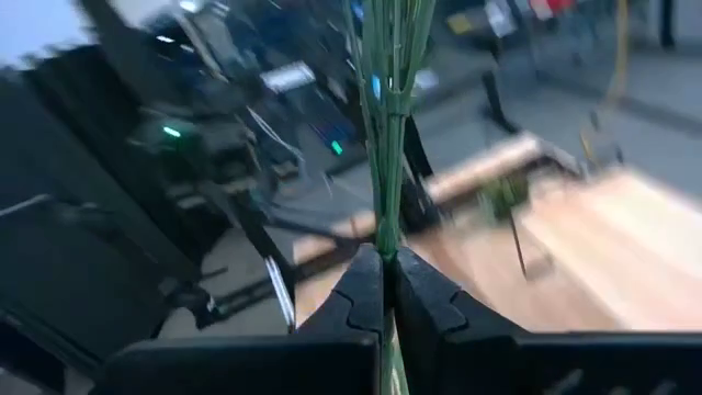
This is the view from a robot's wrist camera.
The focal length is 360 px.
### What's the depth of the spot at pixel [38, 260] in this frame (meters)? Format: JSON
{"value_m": 1.85}

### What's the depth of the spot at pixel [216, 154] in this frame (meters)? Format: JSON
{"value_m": 0.50}

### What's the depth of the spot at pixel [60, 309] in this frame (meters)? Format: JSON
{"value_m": 1.92}

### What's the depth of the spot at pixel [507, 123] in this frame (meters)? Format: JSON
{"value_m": 2.79}

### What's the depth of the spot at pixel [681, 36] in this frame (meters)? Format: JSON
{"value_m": 2.77}

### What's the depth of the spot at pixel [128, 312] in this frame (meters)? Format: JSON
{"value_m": 2.25}

